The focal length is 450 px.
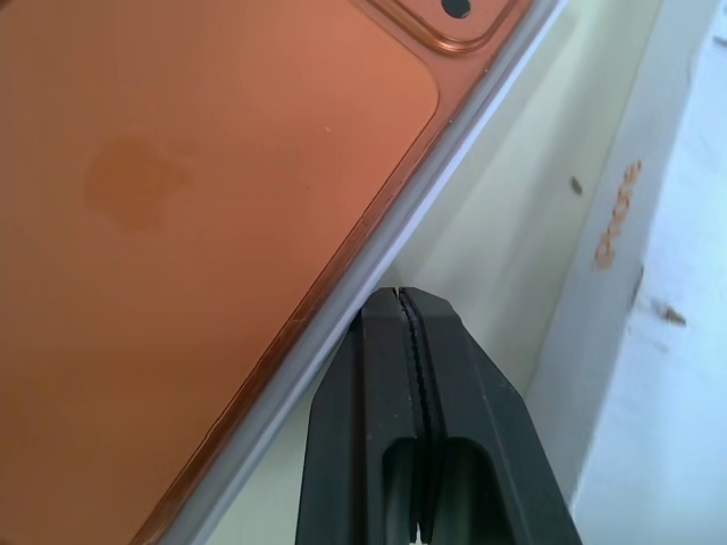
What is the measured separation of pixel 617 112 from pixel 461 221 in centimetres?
6.1

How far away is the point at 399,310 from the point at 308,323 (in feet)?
0.05

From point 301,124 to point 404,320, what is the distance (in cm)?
4.3

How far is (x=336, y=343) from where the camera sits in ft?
0.25

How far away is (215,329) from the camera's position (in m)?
0.08

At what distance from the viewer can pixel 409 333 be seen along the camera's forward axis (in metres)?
0.07

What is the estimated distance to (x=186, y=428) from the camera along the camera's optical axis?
0.251 ft

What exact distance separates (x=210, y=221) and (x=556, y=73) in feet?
0.34

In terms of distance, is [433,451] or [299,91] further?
[299,91]

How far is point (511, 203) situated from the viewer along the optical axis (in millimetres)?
114

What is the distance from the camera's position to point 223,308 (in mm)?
81

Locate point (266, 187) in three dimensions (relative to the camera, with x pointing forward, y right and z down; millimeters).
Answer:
(84, -17, -16)

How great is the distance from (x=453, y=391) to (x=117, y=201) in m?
0.07

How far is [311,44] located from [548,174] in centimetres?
6.7

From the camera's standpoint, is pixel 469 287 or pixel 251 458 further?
pixel 469 287

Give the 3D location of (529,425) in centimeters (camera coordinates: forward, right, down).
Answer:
(6.1, 2.3, 2.1)

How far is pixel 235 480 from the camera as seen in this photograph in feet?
0.23

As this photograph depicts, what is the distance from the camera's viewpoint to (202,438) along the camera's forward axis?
0.251ft

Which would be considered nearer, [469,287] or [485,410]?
[485,410]

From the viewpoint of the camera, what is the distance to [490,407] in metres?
0.06

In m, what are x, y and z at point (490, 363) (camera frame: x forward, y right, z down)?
(0.068, 0.020, 0.014)
